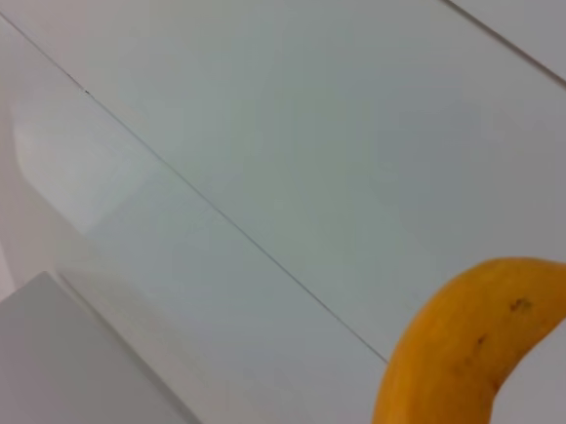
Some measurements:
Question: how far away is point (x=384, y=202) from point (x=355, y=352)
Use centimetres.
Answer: The distance is about 23.4 centimetres.

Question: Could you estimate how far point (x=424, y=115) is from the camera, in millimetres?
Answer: The depth is 416 millimetres.

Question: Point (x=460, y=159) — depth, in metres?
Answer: 0.420 metres, roughly.

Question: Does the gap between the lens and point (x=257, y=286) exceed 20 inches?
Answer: Yes.

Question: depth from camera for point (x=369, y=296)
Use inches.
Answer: Somewhere near 22.9 inches.

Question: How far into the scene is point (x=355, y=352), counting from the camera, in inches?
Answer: Close to 25.9 inches.

